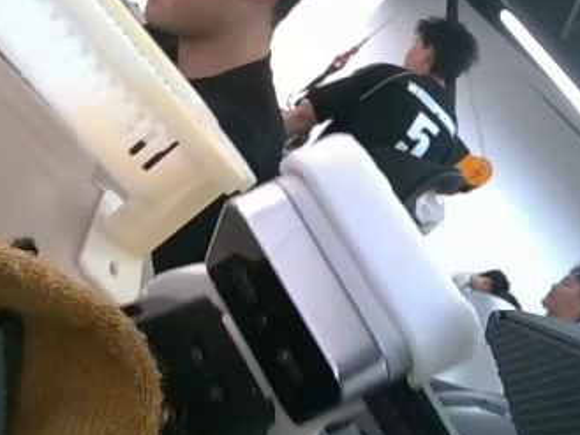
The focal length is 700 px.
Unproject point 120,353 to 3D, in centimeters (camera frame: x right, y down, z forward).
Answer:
(-2.4, 1.9, 9.7)

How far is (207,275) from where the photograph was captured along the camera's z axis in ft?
0.52

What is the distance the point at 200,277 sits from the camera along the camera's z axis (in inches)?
6.27

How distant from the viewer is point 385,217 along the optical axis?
0.383 ft

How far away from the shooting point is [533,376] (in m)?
0.09

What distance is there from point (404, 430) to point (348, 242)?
35 millimetres

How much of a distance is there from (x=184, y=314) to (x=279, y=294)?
0.145ft

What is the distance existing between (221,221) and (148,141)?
7.62 inches

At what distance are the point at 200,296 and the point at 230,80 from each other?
753 mm

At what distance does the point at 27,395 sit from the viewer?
0.09 m

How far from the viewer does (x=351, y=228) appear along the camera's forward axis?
4.50 inches

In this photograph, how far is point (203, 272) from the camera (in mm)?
160

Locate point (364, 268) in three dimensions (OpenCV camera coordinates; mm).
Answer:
(11, 8, 113)

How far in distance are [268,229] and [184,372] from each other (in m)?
0.05

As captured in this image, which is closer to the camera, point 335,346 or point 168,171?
point 335,346

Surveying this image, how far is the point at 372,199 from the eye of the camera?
0.12 metres

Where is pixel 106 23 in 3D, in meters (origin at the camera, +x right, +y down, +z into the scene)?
(-0.076, -0.080, 0.288)

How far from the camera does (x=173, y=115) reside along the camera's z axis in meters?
0.31

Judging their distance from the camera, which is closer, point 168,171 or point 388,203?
point 388,203

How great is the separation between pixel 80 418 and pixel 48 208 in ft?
1.14
